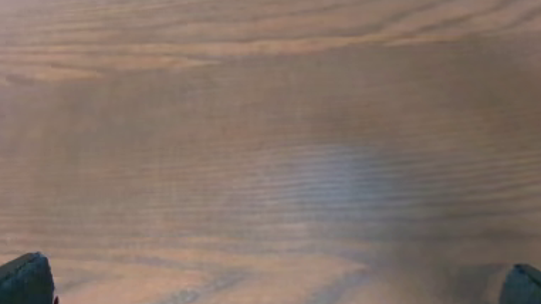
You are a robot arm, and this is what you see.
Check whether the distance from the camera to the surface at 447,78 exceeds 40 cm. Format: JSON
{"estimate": false}
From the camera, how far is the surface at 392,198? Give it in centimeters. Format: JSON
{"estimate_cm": 31.0}
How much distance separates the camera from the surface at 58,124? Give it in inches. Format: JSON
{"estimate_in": 15.3}
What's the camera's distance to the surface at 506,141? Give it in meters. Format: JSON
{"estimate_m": 0.315}
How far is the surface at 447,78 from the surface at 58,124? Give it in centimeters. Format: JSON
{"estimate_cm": 31.9}
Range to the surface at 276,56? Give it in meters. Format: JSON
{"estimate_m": 0.385}
